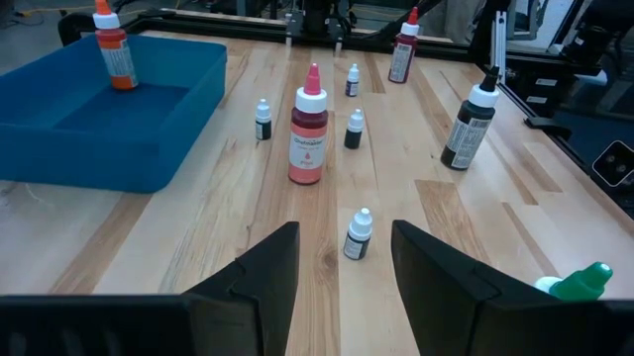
Query: checking depth order, the red bottle at pixel x=309, y=122 or the white cap at pixel x=360, y=230 nearer the camera?
Result: The white cap.
Query: How long is the red bottle at pixel x=309, y=122 please? No need to be exact.
Result: Around 0.12 meters.
Query: For a two-finger grasp, how wide is the red bottle at pixel x=309, y=122? No need to be exact.
Result: Around 0.03 meters.
Query: How far is the red cap at pixel x=313, y=85 from me, looking through this camera? No need to be exact.
Result: Around 0.28 meters.
